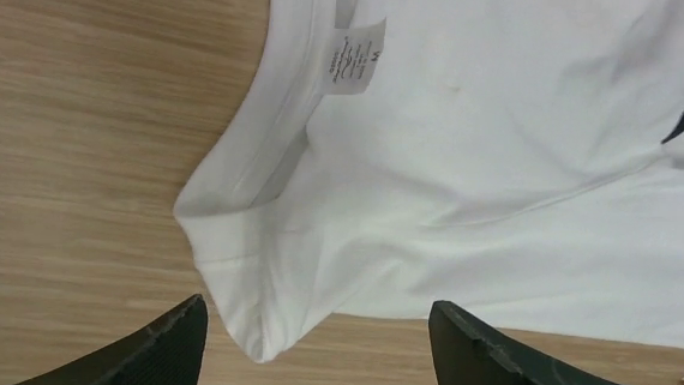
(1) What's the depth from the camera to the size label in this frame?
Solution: 21 centimeters
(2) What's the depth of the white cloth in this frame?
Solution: 25 centimeters
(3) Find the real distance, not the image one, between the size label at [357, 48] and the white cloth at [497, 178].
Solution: 10 centimeters
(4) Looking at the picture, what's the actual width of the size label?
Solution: 2 centimeters
